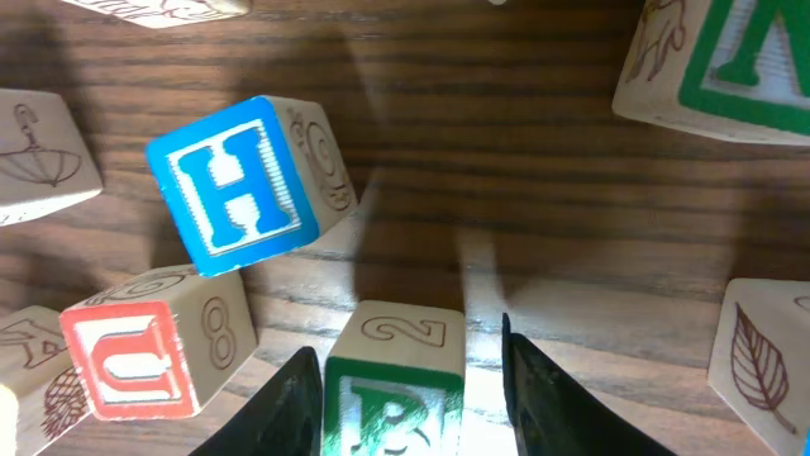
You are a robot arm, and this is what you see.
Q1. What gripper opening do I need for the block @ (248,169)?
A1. Maybe 1.6 inches.

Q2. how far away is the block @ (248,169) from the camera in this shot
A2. Maybe 3.2 inches.

